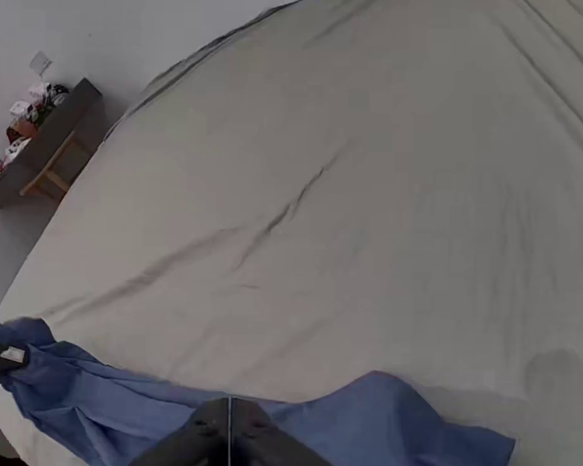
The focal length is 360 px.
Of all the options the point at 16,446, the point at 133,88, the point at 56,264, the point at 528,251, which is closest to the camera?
the point at 528,251

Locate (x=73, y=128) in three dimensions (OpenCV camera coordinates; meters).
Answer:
(-1.048, -0.537, 1.510)

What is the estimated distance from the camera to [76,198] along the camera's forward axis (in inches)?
42.80

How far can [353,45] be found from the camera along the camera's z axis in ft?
2.28

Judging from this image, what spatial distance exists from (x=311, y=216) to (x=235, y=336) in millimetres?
172

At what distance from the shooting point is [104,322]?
0.53 metres

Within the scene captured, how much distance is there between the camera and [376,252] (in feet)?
1.21

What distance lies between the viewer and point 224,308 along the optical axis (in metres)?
0.42

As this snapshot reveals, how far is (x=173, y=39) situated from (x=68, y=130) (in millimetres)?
683

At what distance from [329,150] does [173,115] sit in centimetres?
67.4

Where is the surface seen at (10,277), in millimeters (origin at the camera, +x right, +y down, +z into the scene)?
(-1832, 274, 1871)

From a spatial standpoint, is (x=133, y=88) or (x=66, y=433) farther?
(x=133, y=88)

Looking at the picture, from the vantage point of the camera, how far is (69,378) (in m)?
0.37

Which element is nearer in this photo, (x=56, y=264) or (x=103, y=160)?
(x=56, y=264)

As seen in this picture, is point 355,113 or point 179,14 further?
point 179,14

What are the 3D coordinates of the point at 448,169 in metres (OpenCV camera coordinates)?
(0.179, -0.072, 0.386)

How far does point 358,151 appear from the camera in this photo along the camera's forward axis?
0.48 meters

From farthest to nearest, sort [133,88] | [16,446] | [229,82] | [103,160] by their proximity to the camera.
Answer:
[133,88], [103,160], [229,82], [16,446]

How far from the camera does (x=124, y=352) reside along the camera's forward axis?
0.46 metres

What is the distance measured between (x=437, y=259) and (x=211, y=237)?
324mm

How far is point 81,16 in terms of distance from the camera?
126.8 cm

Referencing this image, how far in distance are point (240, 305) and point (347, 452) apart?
0.23 metres

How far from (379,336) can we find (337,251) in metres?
0.12
